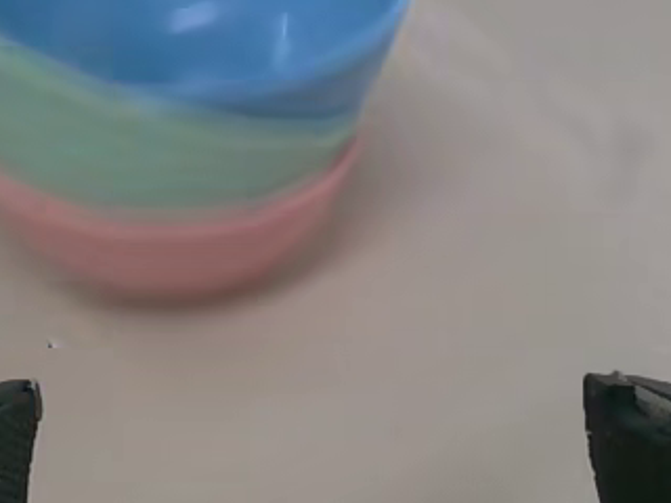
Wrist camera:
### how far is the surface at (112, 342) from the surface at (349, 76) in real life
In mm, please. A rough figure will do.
About 105 millimetres.

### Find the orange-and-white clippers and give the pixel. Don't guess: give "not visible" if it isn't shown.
not visible

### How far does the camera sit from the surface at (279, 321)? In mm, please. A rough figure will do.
The depth is 263 millimetres.

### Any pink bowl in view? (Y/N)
Y

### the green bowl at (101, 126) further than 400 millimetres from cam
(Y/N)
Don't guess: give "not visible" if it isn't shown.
N

